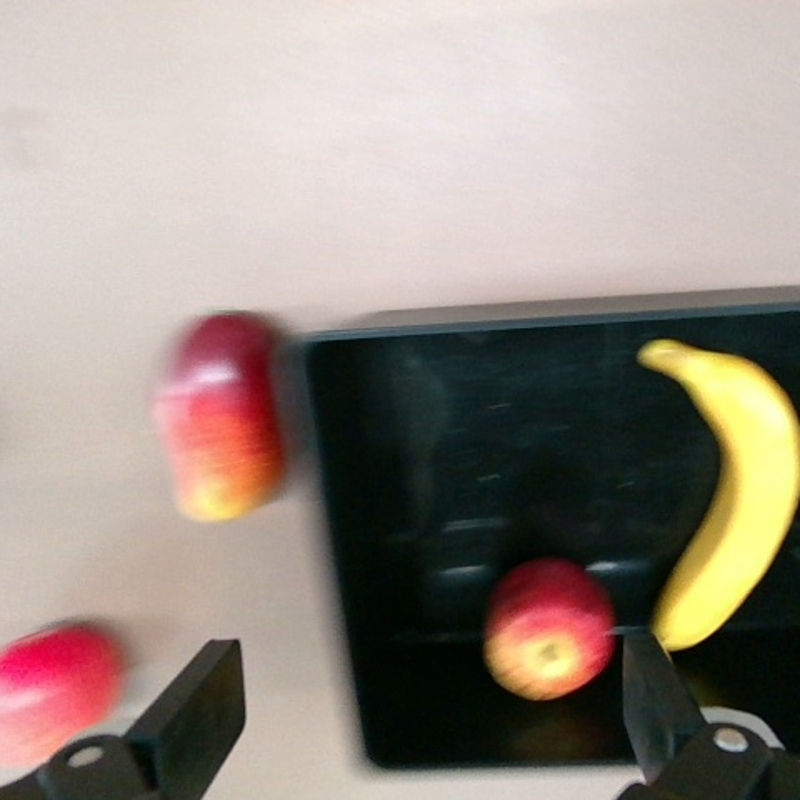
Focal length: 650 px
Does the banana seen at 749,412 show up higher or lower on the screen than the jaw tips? In the picture, the banana seen at 749,412 appears higher than the jaw tips.
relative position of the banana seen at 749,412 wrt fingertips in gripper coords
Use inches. Move the gripper 5.7 inches to the right, 1.8 inches up and 6.4 inches forward.
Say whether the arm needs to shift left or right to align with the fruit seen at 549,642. Right.
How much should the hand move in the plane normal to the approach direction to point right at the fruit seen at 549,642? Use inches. To center the fruit seen at 549,642 on the tool axis, the gripper moves 1.9 inches to the right and 3.4 inches down.
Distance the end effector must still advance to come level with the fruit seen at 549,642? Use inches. It's 7.4 inches.
